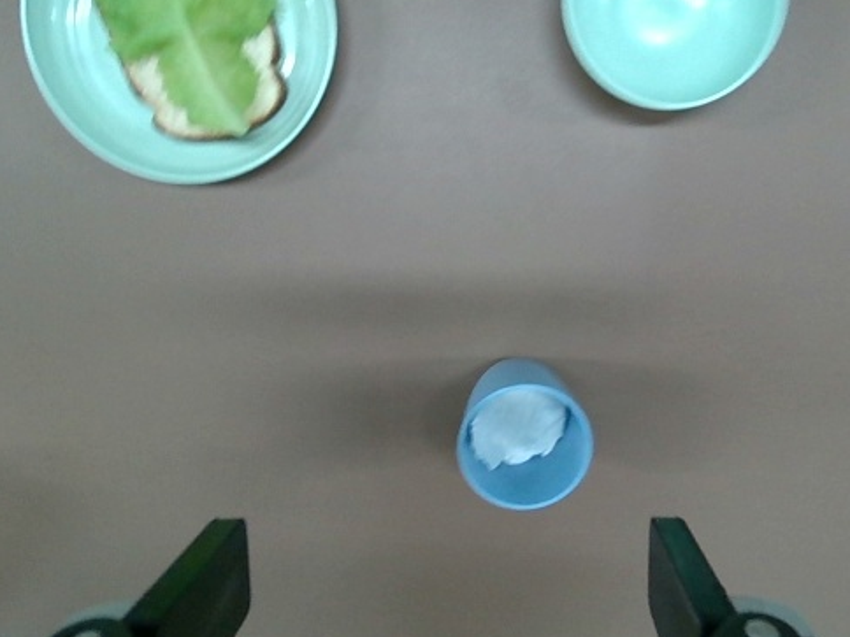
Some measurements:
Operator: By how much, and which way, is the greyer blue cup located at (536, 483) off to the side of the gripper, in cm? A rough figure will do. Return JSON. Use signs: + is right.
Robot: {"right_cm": 4}
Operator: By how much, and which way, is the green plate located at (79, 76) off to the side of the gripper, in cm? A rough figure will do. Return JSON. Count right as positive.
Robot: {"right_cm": -26}
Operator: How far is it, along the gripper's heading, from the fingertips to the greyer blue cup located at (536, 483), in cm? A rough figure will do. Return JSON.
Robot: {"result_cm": 27}
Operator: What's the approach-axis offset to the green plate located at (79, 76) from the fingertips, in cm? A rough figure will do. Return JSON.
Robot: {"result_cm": 29}
